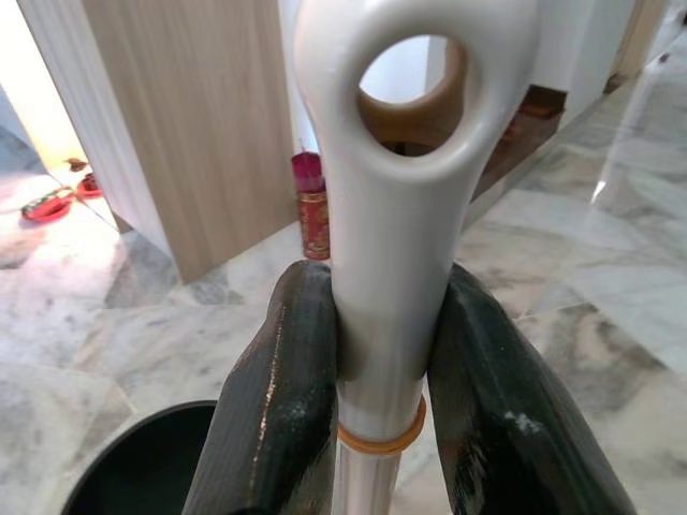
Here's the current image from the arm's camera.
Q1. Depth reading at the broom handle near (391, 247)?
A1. 6.5 centimetres

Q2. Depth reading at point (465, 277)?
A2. 8.3 centimetres

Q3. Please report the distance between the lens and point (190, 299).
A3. 117.6 centimetres

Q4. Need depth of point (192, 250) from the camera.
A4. 118.3 centimetres

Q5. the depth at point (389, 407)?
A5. 9.4 centimetres

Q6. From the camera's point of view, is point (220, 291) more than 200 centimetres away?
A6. no

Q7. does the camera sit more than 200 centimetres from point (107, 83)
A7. no

